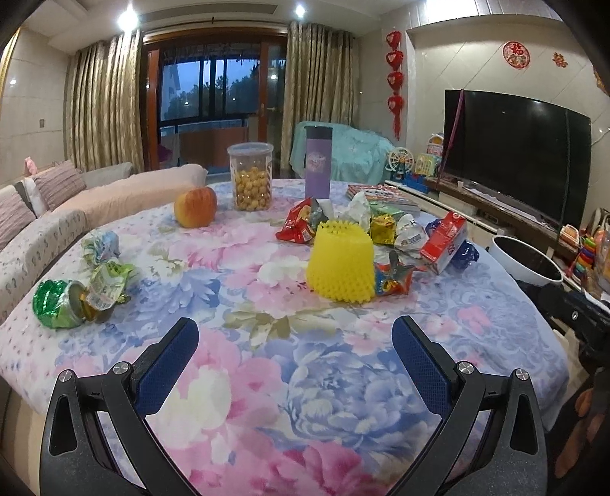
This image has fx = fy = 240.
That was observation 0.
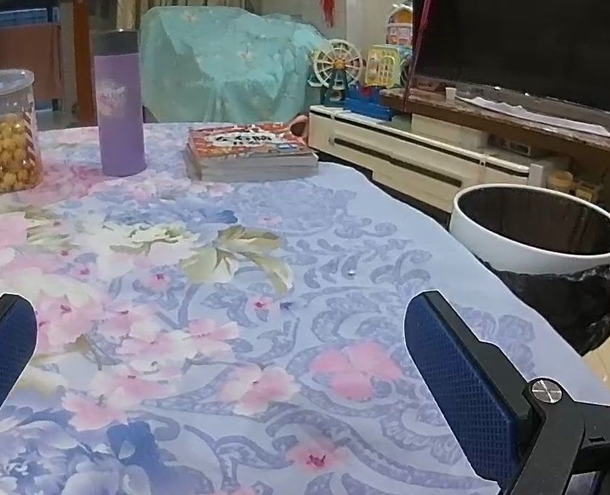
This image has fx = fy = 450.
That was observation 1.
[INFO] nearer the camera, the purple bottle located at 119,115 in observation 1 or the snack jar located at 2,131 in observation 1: the snack jar
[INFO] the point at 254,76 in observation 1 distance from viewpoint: 195.6 cm
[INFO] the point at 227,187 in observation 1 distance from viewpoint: 53.4 cm
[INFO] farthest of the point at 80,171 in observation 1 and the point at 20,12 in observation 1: the point at 20,12 in observation 1
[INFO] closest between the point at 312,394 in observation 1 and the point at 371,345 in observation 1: the point at 312,394 in observation 1
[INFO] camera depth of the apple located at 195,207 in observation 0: 40.7 cm
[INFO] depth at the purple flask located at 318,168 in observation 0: 51.4 cm
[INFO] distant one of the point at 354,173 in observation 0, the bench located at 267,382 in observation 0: the point at 354,173 in observation 0
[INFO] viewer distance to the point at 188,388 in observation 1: 24.2 cm
